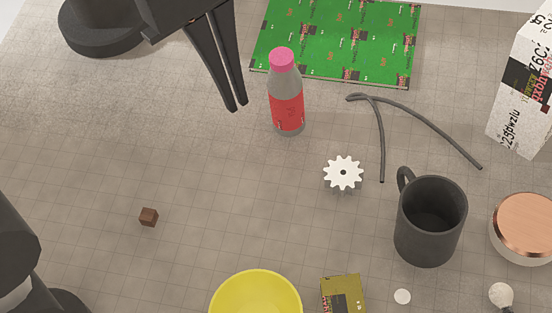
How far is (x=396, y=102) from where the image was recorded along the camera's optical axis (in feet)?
2.94

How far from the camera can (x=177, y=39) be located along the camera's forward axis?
3.288 feet

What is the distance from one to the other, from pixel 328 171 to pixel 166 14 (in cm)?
42.1

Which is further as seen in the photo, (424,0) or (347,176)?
(424,0)

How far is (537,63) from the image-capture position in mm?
710

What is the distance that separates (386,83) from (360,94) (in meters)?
0.04

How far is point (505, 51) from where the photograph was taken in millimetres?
934

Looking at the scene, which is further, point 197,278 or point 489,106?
point 489,106

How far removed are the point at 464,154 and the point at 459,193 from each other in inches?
5.25

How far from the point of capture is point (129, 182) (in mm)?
872

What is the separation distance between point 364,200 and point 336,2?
1.118 ft

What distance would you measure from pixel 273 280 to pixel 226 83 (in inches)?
11.91

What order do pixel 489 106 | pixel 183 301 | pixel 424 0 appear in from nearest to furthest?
pixel 183 301
pixel 489 106
pixel 424 0

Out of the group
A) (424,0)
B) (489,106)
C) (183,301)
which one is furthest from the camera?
(424,0)

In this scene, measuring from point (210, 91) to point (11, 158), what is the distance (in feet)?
0.96

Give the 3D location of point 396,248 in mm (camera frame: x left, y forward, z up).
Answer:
(-145, 787, -111)

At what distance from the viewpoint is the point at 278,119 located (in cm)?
85.7

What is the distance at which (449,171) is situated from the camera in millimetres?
839

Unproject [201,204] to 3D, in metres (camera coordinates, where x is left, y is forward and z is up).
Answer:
(0.097, 0.845, -0.062)

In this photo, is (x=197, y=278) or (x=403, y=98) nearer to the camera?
(x=197, y=278)

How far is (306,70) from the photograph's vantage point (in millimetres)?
936

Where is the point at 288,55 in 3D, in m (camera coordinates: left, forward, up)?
(-0.015, 0.781, 0.121)

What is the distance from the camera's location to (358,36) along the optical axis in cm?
96.1
